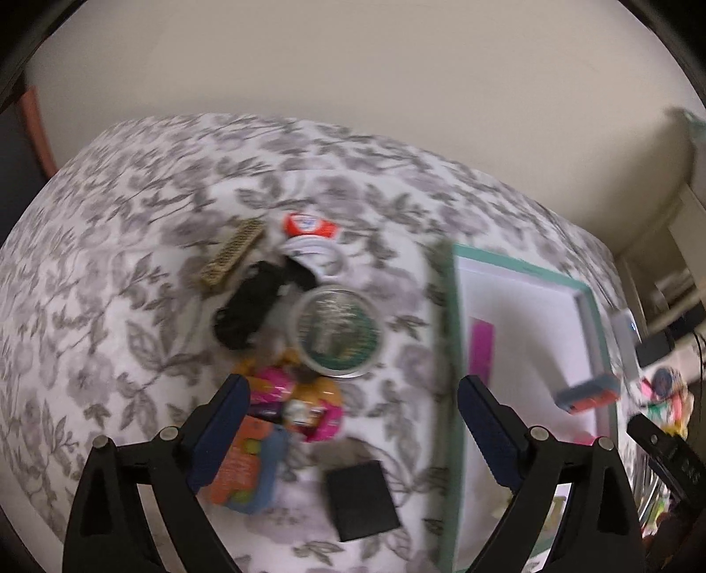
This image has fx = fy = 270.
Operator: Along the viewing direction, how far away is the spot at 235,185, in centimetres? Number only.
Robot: 27.9
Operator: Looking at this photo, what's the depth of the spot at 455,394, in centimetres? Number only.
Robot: 20.0
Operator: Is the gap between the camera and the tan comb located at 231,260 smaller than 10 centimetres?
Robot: No.
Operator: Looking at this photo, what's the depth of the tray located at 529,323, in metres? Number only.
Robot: 0.244
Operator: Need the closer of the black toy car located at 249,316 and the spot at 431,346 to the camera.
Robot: black toy car located at 249,316
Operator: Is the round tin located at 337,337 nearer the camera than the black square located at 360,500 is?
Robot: No.
